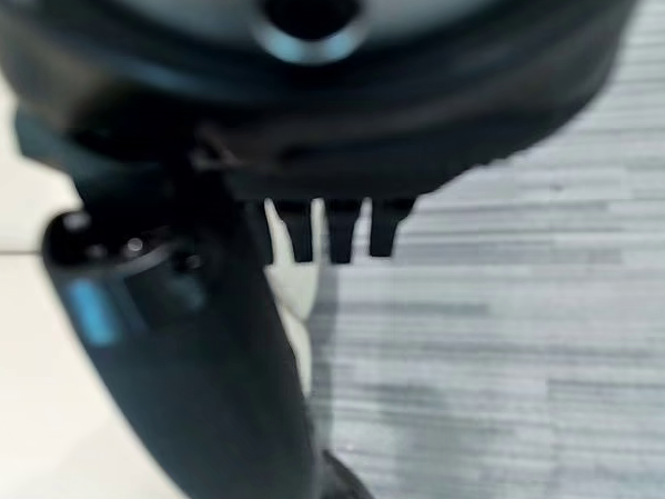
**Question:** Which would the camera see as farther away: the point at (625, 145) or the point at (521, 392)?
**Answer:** the point at (625, 145)

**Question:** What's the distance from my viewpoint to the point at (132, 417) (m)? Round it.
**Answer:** about 0.07 m

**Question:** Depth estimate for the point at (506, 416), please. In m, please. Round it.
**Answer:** about 0.54 m

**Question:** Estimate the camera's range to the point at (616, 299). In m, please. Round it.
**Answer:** about 0.57 m

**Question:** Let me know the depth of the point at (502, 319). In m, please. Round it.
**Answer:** about 0.60 m

